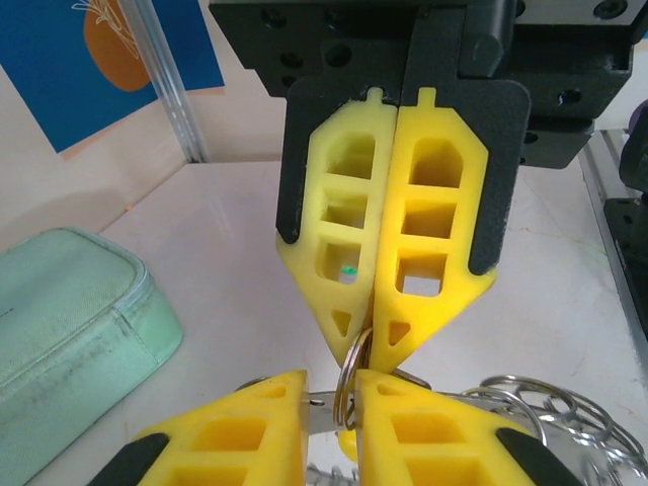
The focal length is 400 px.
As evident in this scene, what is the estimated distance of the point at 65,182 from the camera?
0.633 m

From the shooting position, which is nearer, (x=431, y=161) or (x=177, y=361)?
(x=431, y=161)

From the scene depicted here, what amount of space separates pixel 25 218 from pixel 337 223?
65.5 cm

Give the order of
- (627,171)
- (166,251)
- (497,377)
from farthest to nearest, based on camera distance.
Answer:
(166,251) → (627,171) → (497,377)

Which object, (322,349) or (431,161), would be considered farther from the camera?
(322,349)

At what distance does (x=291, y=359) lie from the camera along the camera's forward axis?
366 mm

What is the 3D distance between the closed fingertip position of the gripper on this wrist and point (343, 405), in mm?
8

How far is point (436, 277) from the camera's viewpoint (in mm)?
92

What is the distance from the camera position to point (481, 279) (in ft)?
0.271

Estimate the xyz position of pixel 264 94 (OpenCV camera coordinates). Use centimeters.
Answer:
(-11.5, -28.3, 75.9)

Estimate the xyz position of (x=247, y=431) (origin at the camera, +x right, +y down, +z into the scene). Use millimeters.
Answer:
(-14, 35, 74)

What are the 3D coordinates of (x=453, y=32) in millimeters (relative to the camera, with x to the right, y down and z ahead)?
(26, -43, 80)

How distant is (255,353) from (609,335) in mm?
306

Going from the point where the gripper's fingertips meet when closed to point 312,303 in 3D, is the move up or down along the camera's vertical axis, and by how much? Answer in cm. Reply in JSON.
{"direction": "up", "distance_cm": 2.1}

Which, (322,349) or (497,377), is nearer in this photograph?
(497,377)

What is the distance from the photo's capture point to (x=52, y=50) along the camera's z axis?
1.985 feet

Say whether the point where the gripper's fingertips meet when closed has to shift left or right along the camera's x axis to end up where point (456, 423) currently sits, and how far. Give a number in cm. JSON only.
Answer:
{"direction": "right", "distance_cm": 2.1}

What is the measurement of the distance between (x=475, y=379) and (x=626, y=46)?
10.78 inches

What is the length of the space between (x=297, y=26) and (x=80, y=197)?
2.261 feet

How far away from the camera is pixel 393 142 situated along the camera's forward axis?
85mm

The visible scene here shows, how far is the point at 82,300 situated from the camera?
352 millimetres

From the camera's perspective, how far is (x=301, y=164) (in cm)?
9.1

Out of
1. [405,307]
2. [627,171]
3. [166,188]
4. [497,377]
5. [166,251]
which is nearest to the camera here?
[405,307]

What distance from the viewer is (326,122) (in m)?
0.089

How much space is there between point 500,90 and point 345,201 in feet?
0.129

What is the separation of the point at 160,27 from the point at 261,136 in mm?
271

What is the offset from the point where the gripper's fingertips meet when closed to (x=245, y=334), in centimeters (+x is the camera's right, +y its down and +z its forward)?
(-8.2, 5.9, 31.0)
